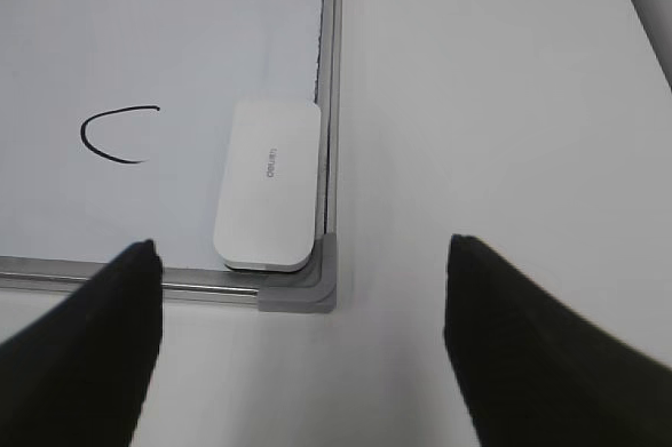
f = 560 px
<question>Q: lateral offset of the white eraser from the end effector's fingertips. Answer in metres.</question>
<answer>0.020 to the left</answer>
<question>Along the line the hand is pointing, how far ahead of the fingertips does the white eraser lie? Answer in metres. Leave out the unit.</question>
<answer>0.213</answer>
